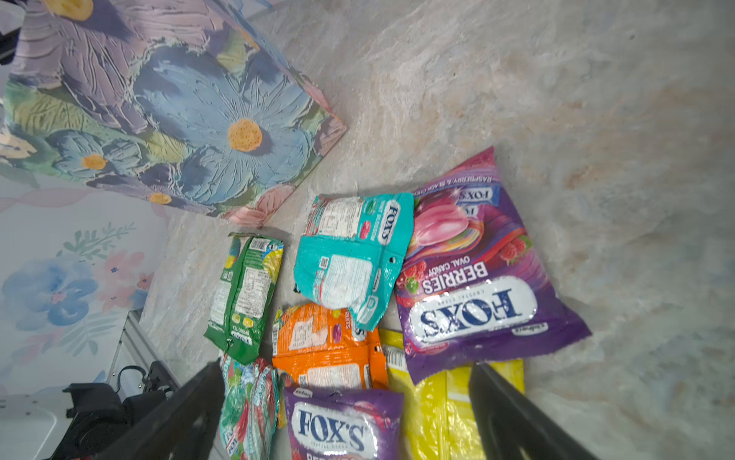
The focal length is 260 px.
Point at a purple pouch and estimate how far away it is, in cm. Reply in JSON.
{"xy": [481, 309], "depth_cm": 20.6}
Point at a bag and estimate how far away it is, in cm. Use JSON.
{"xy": [238, 313], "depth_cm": 36.3}
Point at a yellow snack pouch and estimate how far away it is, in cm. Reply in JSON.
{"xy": [437, 408], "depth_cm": 20.9}
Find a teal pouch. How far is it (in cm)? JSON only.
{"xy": [353, 245], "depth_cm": 26.5}
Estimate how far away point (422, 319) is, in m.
0.23
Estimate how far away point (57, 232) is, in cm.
52.9
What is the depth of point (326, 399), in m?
0.25
